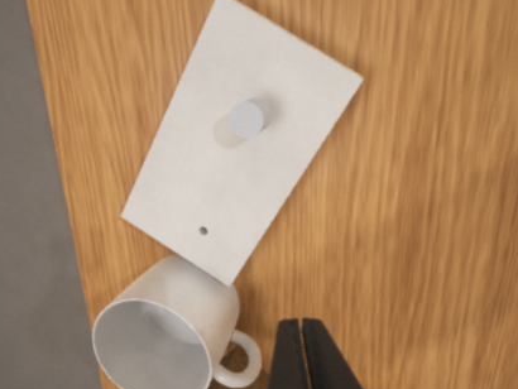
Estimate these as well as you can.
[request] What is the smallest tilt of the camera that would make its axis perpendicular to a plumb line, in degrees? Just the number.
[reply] 67
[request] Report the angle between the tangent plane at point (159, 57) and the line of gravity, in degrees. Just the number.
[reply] 90
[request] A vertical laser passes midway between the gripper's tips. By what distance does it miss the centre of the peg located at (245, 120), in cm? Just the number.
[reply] 6.2
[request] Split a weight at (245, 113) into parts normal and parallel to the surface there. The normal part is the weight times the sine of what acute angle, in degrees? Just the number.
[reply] 90
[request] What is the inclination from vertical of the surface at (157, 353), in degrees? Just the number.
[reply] 2
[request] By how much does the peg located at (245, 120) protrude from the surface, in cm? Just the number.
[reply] 2.5
